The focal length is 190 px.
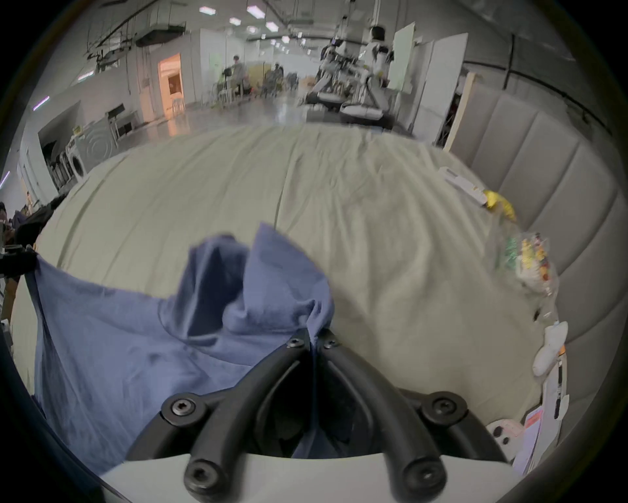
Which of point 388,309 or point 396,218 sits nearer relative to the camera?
point 388,309

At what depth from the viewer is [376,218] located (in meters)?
0.25

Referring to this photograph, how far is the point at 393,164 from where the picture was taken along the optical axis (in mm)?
385

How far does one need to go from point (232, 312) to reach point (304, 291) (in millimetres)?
65

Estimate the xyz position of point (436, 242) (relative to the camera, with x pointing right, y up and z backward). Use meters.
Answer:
(0.177, 0.013, -0.233)

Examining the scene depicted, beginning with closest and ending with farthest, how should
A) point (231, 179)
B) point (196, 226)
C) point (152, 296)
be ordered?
point (152, 296)
point (196, 226)
point (231, 179)

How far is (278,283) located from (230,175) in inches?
10.87

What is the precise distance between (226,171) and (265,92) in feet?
19.99

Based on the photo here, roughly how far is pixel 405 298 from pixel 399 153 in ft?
1.45

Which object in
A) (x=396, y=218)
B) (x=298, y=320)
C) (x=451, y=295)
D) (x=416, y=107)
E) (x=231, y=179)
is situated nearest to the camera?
(x=298, y=320)

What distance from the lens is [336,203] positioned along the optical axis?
0.27 m

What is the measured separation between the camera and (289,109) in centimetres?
303.4

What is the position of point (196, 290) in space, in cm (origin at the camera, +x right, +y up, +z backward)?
(-10.3, -3.4, -13.9)

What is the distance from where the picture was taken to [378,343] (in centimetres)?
15.2

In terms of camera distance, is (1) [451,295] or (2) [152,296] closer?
(2) [152,296]

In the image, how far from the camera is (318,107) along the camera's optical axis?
253.0cm

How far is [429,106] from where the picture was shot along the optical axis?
159.3 cm

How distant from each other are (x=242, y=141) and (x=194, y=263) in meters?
0.42

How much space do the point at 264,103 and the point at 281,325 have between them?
517.7cm

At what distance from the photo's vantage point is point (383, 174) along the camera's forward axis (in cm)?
34.5

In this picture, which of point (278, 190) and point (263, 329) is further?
point (278, 190)

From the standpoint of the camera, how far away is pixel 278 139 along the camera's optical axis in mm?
436

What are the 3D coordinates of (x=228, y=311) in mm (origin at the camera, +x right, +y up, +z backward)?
(-74, -52, -145)
